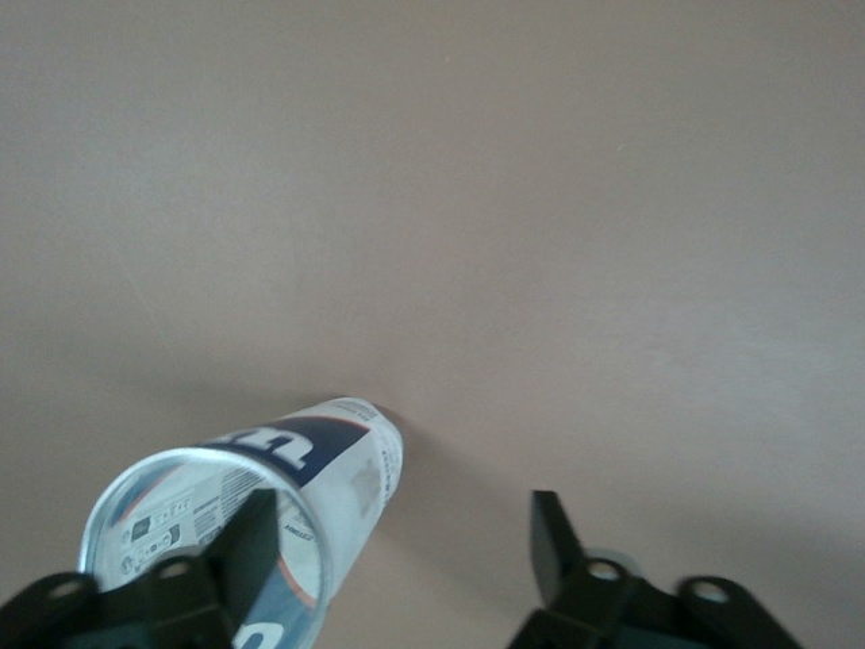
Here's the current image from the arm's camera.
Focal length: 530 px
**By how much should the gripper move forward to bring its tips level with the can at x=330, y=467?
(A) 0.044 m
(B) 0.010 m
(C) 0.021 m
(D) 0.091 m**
A

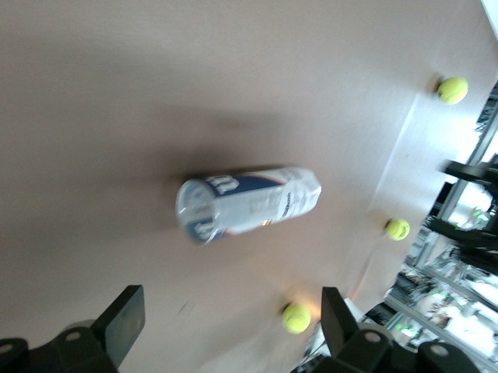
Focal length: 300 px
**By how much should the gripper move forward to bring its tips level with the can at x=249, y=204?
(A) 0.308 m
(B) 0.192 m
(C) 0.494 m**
B

